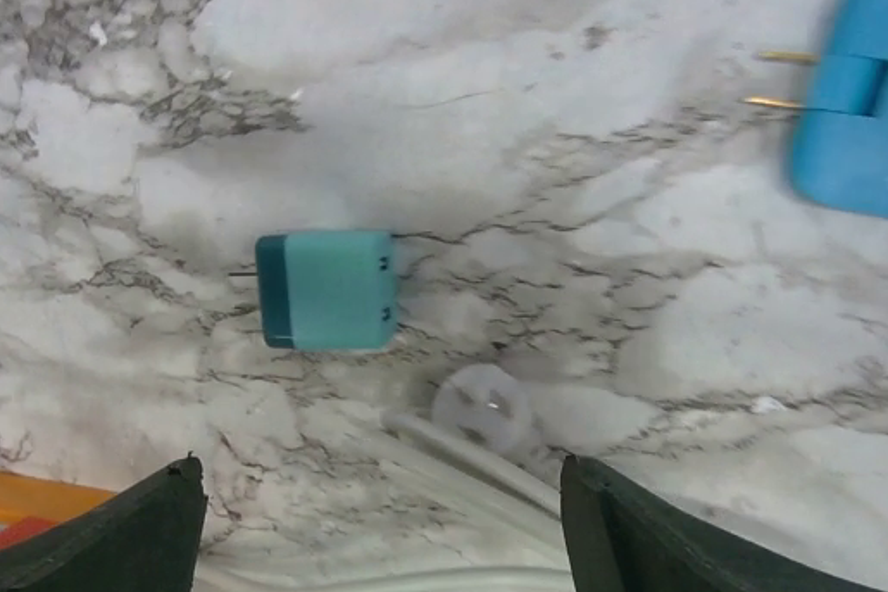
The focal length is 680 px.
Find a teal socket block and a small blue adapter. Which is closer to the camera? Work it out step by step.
Teal socket block: pixel (325, 280), depth ≈ 23.4 cm
Small blue adapter: pixel (876, 140), depth ≈ 18.7 cm
Compare the depths: 18.7 < 23.4
Closer to the camera: small blue adapter
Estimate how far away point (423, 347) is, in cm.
25.9
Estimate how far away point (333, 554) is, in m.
0.300
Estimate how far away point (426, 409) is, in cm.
26.7
